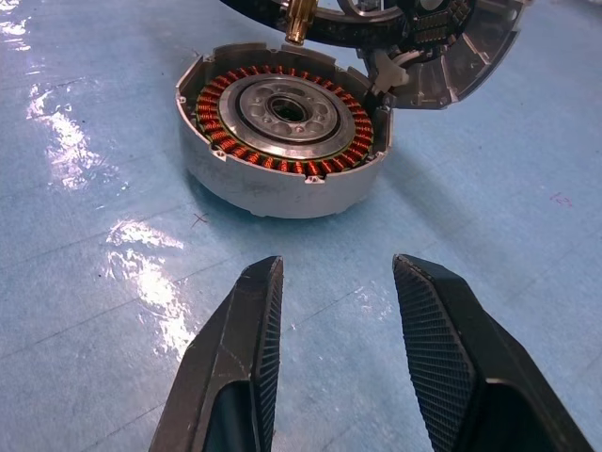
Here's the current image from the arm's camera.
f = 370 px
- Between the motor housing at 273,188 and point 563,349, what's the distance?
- 13.5 centimeters
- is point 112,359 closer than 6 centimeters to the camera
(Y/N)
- N
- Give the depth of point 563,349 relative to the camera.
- 15.0 centimeters
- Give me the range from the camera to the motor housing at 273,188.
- 13.9 centimeters
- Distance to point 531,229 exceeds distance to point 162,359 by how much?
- 6.7 centimeters
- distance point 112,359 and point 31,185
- 8.8 centimeters
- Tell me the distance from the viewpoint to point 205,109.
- 15.8 centimeters
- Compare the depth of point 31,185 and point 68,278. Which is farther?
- point 31,185
